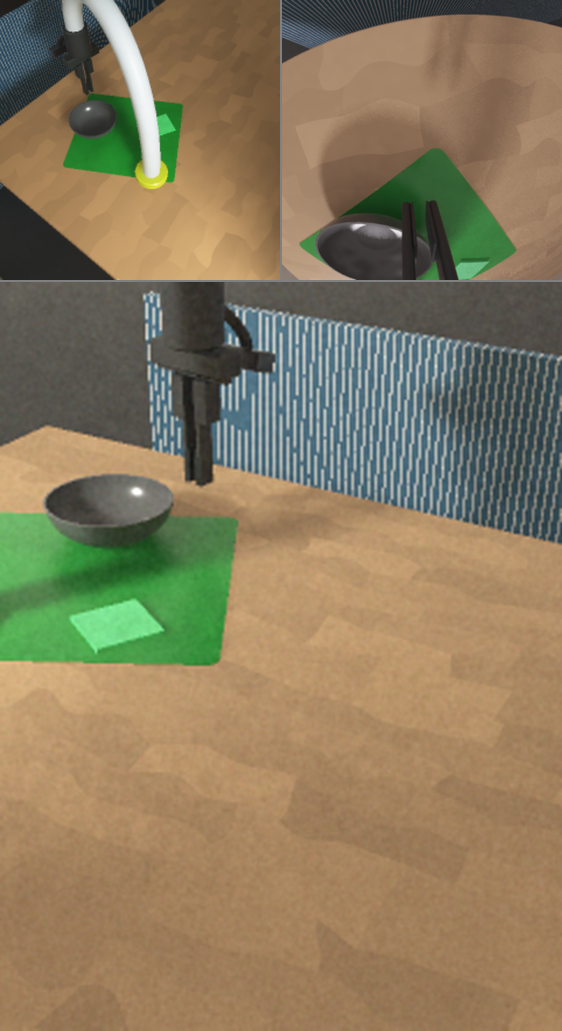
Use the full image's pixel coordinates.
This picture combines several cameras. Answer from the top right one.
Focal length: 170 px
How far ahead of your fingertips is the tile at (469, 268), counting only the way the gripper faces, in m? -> 0.048
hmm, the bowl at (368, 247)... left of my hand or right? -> left
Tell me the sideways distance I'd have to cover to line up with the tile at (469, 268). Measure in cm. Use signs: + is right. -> 11.1
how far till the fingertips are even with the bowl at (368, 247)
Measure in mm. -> 48
